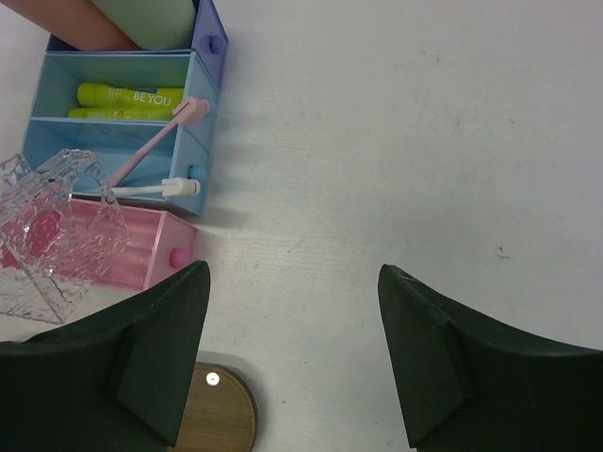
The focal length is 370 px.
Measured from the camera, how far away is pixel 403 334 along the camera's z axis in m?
0.11

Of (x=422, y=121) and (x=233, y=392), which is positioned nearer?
(x=233, y=392)

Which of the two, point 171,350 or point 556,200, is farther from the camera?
point 556,200

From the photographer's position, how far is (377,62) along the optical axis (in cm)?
41.4

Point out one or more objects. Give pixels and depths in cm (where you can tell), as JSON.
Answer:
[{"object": "pink toothbrush", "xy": [141, 151], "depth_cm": 35.9}, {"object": "dark wooden tray", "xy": [221, 414], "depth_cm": 33.0}, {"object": "white toothbrush", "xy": [155, 188], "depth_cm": 33.0}, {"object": "clear plastic holder", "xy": [47, 235]}, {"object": "teal bin", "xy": [57, 141], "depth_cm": 39.9}, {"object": "yellow-green toothpaste tubes", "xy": [130, 97], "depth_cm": 40.7}]

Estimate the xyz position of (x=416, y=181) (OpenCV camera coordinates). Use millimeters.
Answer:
(120, -45, 380)

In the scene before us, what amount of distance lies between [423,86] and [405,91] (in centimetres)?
2.0

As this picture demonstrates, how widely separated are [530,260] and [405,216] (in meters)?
0.12

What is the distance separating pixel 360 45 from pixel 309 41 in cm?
5.9

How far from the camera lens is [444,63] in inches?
15.93

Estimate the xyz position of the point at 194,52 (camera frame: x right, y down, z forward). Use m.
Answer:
(-0.101, -0.167, 0.356)

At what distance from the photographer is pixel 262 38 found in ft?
1.44

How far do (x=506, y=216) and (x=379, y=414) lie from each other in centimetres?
22.6

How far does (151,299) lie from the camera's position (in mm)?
100

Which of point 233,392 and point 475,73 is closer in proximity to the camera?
point 233,392

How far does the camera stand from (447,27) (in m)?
0.41

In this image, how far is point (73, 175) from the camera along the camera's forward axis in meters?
0.28

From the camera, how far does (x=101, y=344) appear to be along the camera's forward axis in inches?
2.70
